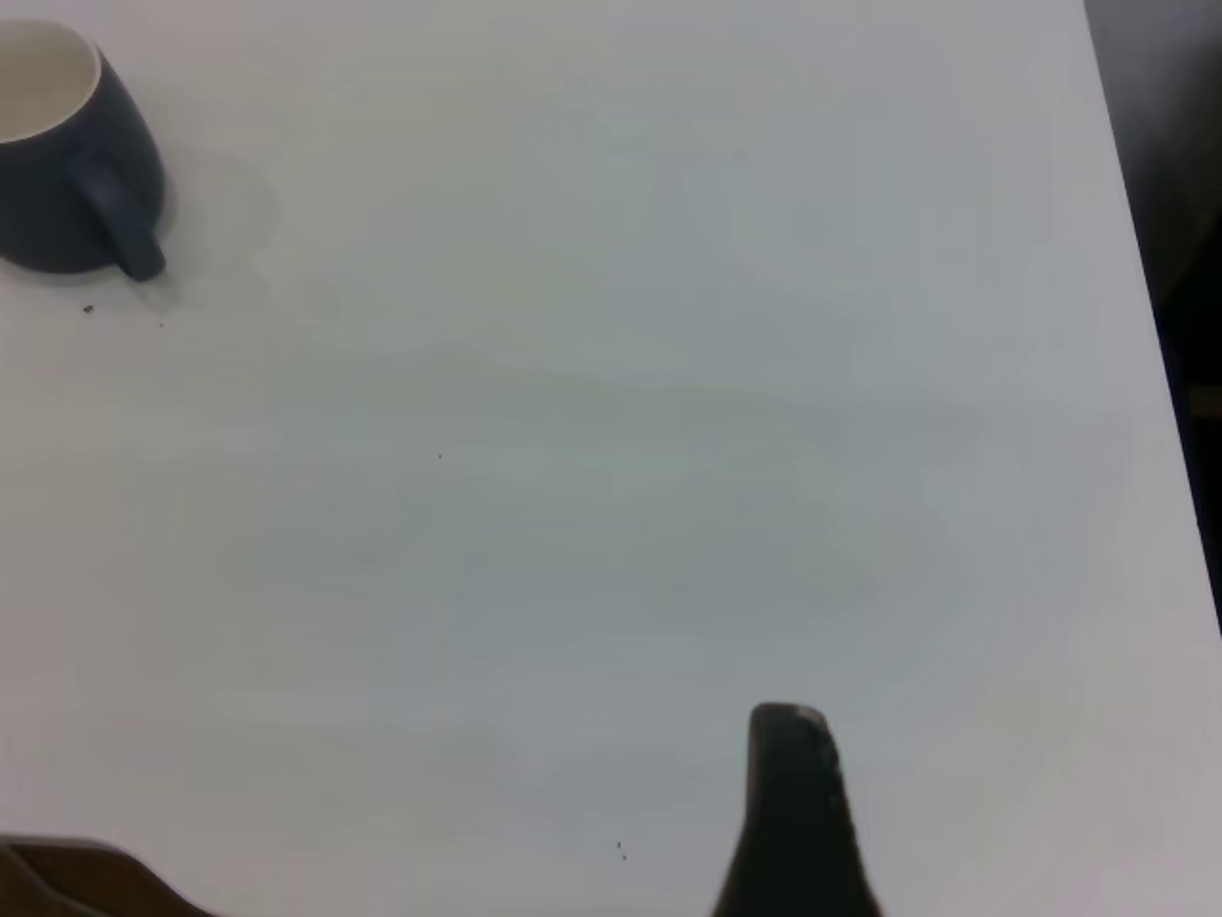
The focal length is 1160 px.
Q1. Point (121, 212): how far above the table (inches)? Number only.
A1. 2.2

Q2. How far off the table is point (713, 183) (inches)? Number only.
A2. 0.0

